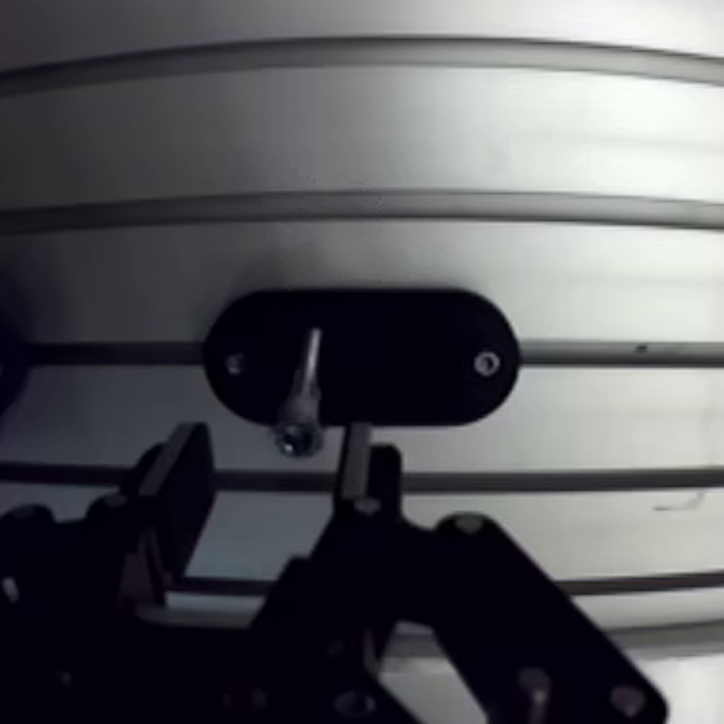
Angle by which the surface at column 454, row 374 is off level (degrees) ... 4
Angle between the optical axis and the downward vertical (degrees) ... 20
